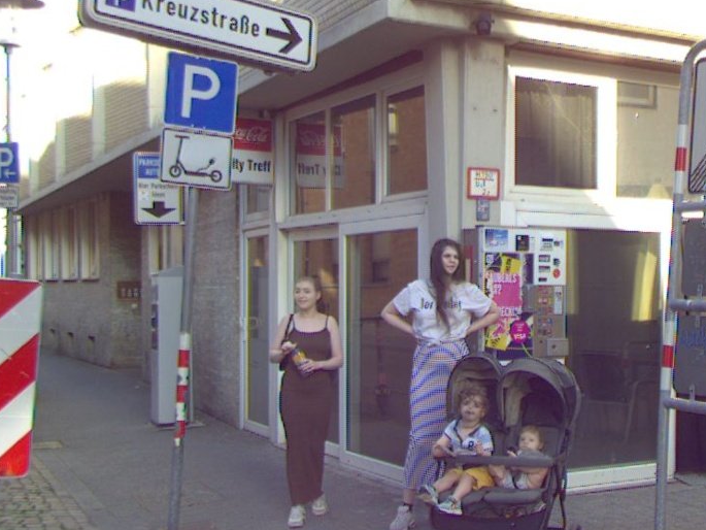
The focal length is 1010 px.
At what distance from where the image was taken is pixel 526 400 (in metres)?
5.64

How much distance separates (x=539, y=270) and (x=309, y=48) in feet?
7.44

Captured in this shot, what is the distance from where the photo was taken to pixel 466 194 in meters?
6.81

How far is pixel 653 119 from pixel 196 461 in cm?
546

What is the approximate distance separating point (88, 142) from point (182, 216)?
12.0 ft

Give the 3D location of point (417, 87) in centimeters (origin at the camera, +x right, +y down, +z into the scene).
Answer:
(46, -118, 703)

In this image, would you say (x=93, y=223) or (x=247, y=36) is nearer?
(x=247, y=36)

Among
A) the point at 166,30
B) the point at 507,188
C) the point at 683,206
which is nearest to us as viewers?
the point at 683,206

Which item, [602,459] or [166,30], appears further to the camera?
[602,459]

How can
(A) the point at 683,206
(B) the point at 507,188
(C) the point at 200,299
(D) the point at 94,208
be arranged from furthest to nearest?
(D) the point at 94,208 > (C) the point at 200,299 > (B) the point at 507,188 > (A) the point at 683,206

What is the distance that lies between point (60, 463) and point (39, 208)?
15523mm

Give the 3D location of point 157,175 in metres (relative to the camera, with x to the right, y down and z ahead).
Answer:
(-1.09, -0.48, 5.94)

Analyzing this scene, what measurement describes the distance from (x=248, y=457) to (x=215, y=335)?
111 inches

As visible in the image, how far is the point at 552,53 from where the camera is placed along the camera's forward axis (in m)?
7.32

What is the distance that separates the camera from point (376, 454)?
25.5 ft

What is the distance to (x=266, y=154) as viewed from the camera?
980 cm

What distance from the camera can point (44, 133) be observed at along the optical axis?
21411 millimetres

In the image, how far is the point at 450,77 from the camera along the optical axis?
6.87 m

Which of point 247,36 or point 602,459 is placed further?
point 602,459

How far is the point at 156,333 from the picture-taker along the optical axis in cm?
1120

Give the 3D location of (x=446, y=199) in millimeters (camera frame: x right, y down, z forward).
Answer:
(641, -422, 6818)

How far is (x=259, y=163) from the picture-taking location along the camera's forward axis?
32.1ft

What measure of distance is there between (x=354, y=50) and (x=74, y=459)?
4.63m
